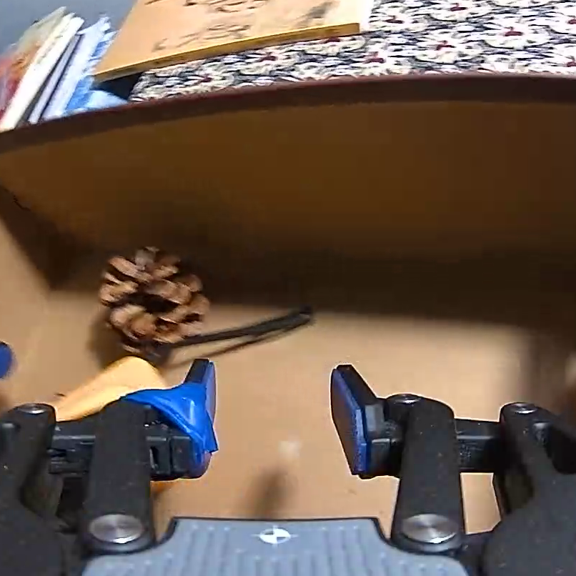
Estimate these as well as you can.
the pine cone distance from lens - 0.244 metres
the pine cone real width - 0.047 metres
